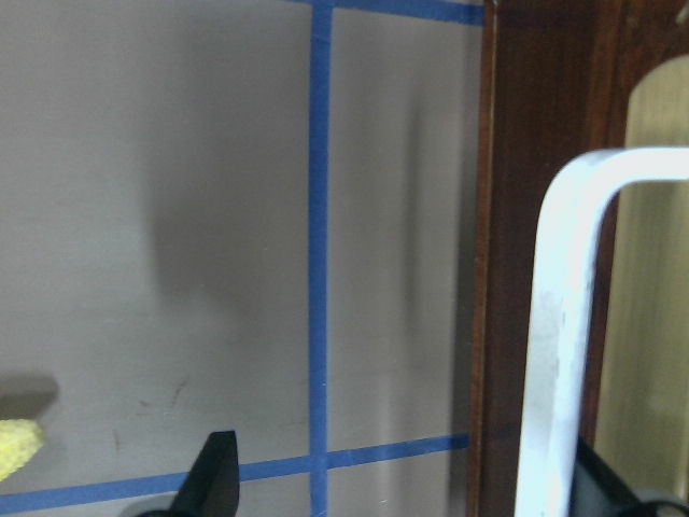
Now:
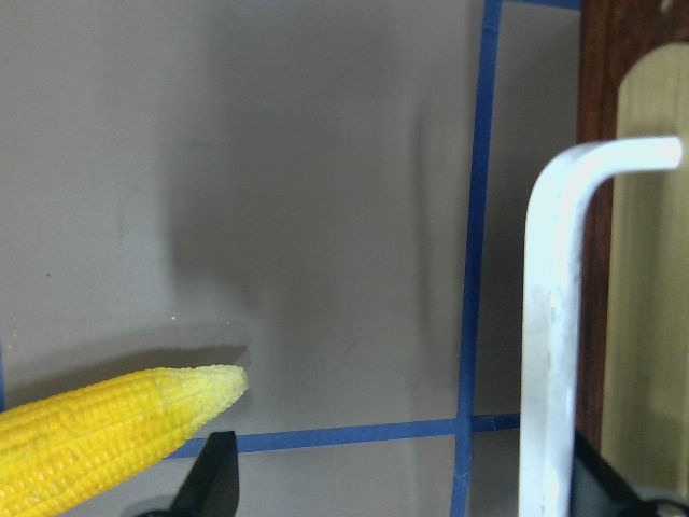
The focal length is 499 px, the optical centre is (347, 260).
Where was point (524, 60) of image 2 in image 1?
[362, 71]
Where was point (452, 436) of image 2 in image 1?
[306, 474]
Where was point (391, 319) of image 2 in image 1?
[226, 355]
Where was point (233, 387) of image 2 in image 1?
[20, 446]
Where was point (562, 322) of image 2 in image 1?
moved
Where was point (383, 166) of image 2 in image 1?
[205, 190]
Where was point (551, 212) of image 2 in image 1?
moved
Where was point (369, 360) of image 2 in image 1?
[204, 400]
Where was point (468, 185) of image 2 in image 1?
[306, 208]
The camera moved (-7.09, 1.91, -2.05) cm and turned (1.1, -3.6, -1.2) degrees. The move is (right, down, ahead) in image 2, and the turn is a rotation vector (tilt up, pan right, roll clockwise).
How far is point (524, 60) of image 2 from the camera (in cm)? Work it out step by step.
Match in image 1: (362, 71)
Lens distortion: small
With the camera's turn undone = (362, 71) rotated by (-1.1, 3.6, 1.2) degrees = (397, 82)
Disparity in x = 397 - 524 = -127 px
Pixels from centre = 397 - 347 = 50 px
Depth = (focal length * move right - pixels from centre * move ahead) / disparity = (499 * (-7.09) - 50 * (-2.05)) / (-127) = (-3537.91 - (-102.5)) / (-127) = -3435.41 / (-127) = 27.1 cm
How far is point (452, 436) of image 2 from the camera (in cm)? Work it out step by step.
Match in image 1: (306, 474)
Lens distortion: small
With the camera's turn undone = (306, 474) rotated by (-1.1, 3.6, 1.2) degrees = (333, 484)
Disparity in x = 333 - 452 = -119 px
Pixels from centre = 333 - 347 = -14 px
Depth = (focal length * move right - pixels from centre * move ahead) / disparity = (499 * (-7.09) - (-14) * (-2.05)) / (-119) = (-3537.91 - 28.7) / (-119) = -3566.61 / (-119) = 30.0 cm
